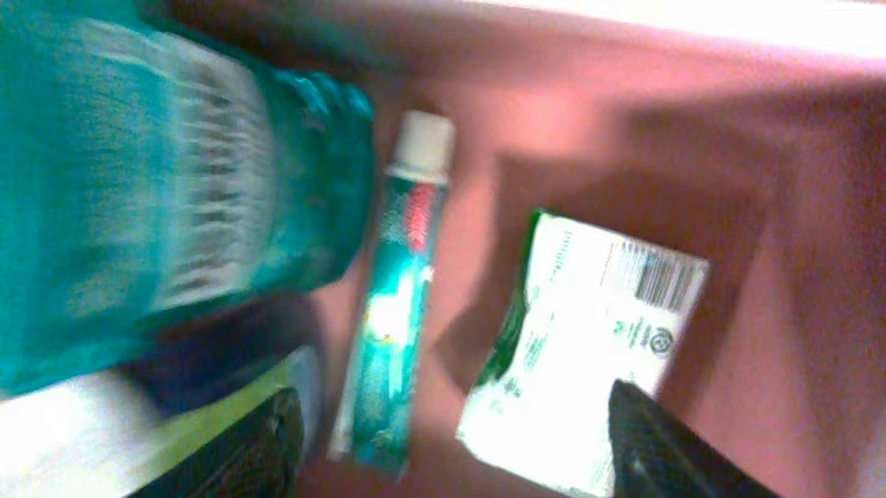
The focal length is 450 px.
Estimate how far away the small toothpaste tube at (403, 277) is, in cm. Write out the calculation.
True size ≈ 14.5 cm
Endpoints: (366, 464), (435, 117)
Size in pixels = sqrt((435 - 366)^2 + (464 - 117)^2) = 354 px
Depth = focal length * true size / size in pixels = 450 * 14.5 / 354 = 18.4 cm
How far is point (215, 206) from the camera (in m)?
0.101
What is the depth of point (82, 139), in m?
0.070
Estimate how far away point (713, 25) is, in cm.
7.7
